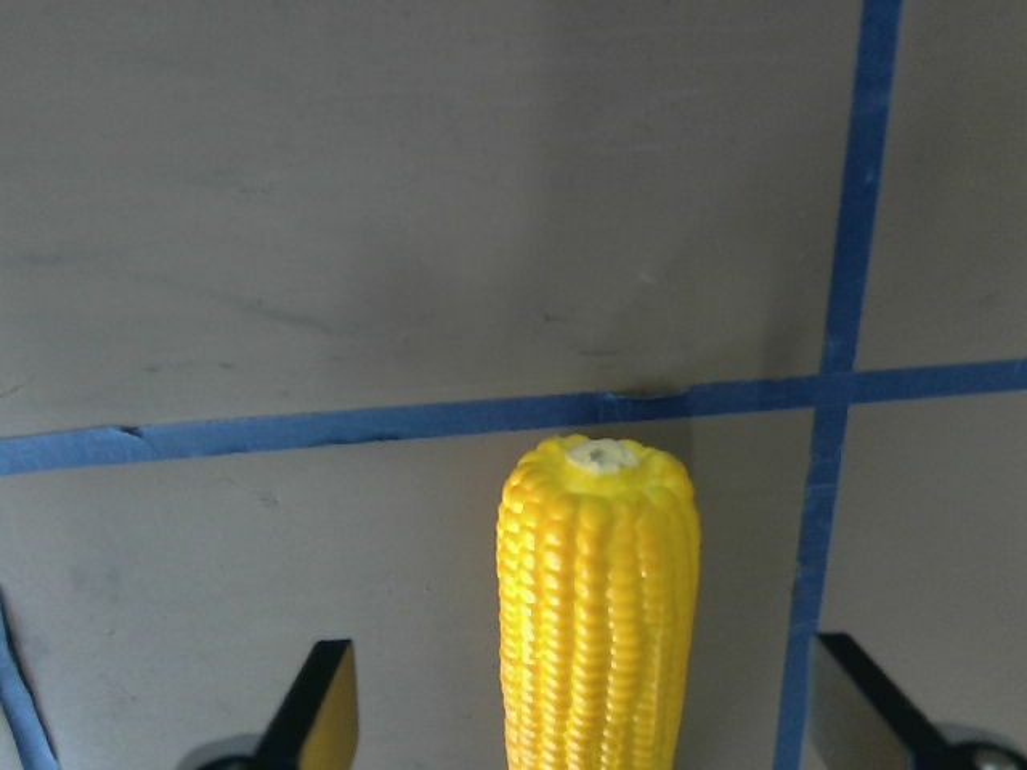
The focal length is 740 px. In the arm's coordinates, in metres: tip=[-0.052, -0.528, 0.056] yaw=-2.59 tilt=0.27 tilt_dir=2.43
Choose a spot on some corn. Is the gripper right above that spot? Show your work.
Corn: pixel (597, 610)
Going straight down, the gripper lands at: (566, 616)
Gap right in the picture ≈ 0.007 m
Gap up in the picture ≈ 0.002 m
Picture right, in the arm's axes = (cos(yaw), sin(yaw)) = (cos(-2.59), sin(-2.59)) = (-0.852, -0.524)
Picture up, in the arm's axes = (-sin(yaw), cos(yaw)) = (0.524, -0.852)
Move = gap right × picture right + gap up × picture up = 0.007 × (-0.852, -0.524) + 0.002 × (0.524, -0.852) = (-0.005, -0.005) m
Goal = tip + move = (-0.052, -0.528) + (-0.005, -0.005) = (-0.057, -0.533) m
Length of the move = √((-0.005)² + (-0.005)²) = 0.007 m
Lined up (within 0.02 m)? 0.007 < 0.02, so yes
